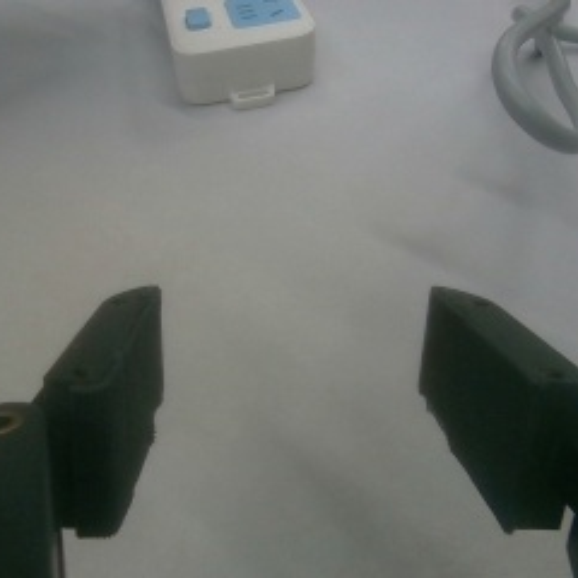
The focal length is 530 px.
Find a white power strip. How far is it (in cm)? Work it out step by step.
Location: (242, 42)
Endpoints: (174, 54), (314, 54)
Size in the image = 314 − 174 = 140 px
Physical size ≈ 6.7 cm
Distance = focal length × physical size / size in the image = 530 × 6.7 / 140 = 25.4 cm
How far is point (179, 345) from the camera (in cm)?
17.7
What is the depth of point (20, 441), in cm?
6.3
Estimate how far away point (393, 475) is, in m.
0.146
